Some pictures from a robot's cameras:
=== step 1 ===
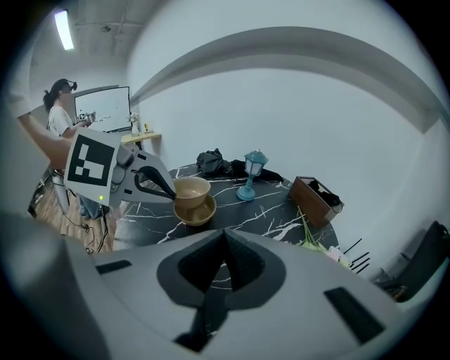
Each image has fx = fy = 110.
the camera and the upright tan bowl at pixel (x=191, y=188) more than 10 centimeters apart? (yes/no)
yes

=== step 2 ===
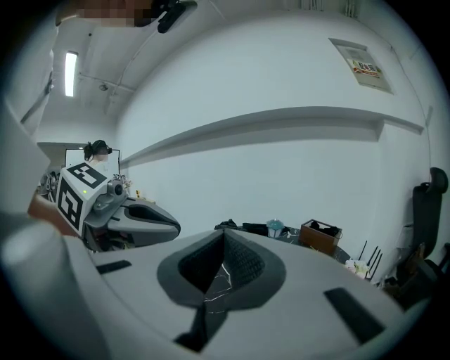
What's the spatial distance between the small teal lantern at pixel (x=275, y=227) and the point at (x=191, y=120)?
93.4 centimeters

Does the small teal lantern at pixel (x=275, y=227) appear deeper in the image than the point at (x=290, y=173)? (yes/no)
no

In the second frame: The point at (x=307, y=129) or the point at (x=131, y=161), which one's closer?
the point at (x=307, y=129)

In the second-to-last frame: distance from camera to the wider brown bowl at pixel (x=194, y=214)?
31.0 centimeters

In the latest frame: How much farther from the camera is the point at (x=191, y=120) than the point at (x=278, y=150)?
13.0 centimeters

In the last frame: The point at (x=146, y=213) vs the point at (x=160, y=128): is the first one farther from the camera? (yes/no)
no

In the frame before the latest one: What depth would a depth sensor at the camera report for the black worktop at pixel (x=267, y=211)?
35.9 centimeters

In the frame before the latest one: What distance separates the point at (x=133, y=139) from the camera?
112.2 centimeters

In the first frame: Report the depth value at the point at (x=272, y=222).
32.0 centimeters

